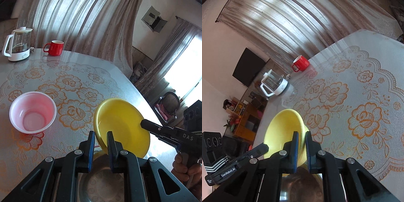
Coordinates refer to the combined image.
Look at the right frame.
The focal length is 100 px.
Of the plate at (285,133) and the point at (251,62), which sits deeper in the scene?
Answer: point at (251,62)
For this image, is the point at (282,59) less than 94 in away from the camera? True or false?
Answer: True
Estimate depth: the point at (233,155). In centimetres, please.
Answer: 180.4
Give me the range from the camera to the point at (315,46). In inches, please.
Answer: 59.7
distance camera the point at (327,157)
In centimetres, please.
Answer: 6.7
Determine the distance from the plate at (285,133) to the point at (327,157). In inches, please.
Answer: 5.5
